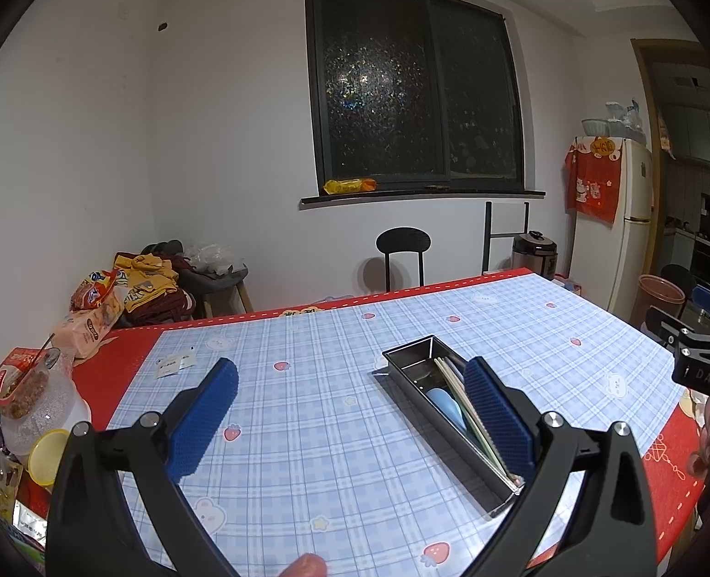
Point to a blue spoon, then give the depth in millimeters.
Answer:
(443, 400), 328 millimeters

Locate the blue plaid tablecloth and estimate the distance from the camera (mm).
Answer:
(315, 400), 384 mm

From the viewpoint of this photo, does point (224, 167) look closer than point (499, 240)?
Yes

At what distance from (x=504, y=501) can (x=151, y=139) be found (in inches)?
65.15

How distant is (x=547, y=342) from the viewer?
44.5cm

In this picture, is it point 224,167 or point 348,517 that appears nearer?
point 348,517

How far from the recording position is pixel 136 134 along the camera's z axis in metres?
0.866

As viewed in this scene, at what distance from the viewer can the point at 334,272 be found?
4.674 ft

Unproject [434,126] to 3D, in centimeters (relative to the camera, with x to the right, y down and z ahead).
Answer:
(45.6, -91.9, 137.4)

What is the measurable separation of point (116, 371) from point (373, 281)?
1249 millimetres

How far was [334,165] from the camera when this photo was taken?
1.330m

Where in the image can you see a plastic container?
(35, 397)

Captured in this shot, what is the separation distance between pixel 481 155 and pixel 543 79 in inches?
33.81

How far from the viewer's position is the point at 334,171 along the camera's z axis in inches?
52.77

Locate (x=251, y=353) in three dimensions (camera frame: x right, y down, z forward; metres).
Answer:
(-0.193, 0.123, 0.498)

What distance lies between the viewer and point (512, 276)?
746 mm

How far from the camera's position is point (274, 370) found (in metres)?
0.453

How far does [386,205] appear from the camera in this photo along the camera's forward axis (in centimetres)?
136.1

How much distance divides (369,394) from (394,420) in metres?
0.062

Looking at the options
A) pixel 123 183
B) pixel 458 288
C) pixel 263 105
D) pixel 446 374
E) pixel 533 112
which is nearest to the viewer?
pixel 446 374

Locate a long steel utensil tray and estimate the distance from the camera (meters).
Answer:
[409,357], 0.436 meters
